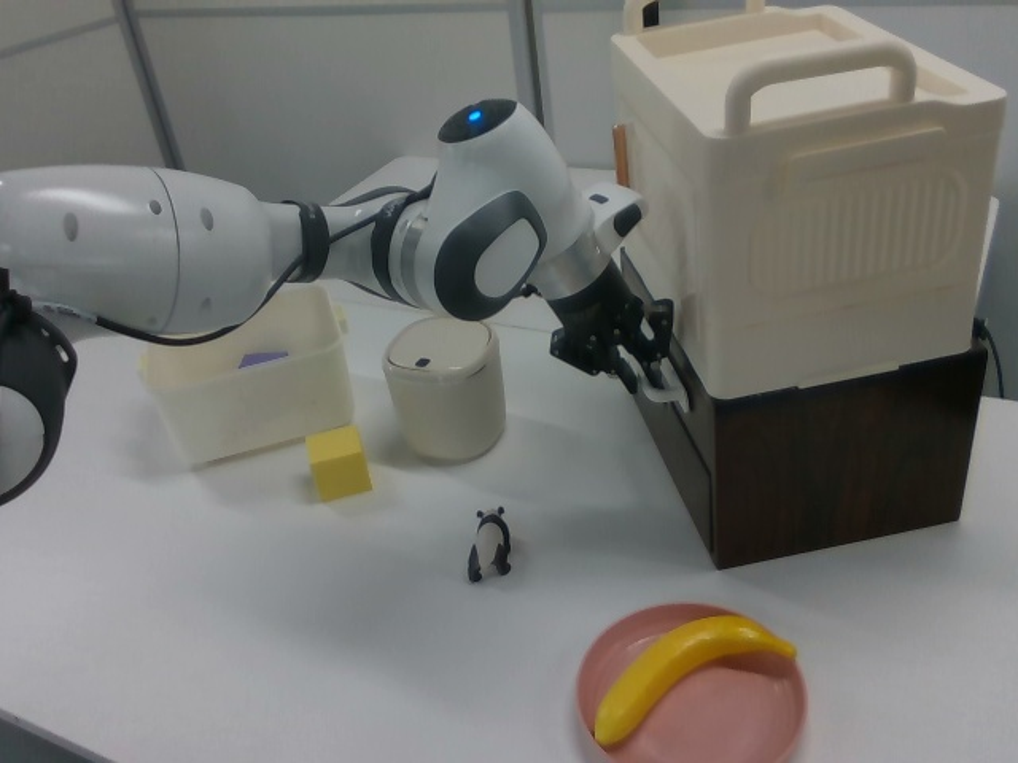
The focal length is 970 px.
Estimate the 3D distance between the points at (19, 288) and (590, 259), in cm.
46.4
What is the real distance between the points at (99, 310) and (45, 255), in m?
0.046
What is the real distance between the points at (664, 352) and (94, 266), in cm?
55.5
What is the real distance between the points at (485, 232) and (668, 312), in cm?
24.4
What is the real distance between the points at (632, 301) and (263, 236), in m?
0.393
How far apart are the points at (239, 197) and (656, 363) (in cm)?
48.7
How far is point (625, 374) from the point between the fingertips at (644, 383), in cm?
2.8
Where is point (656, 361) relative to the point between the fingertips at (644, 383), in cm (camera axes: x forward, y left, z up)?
-2.6, -0.8, 2.3
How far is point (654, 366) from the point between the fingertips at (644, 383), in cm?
3.8
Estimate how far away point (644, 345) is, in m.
0.975
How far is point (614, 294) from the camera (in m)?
0.890
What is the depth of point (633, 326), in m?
0.932
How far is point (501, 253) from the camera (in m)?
0.764
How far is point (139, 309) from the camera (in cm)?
59.6
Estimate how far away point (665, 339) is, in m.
0.939
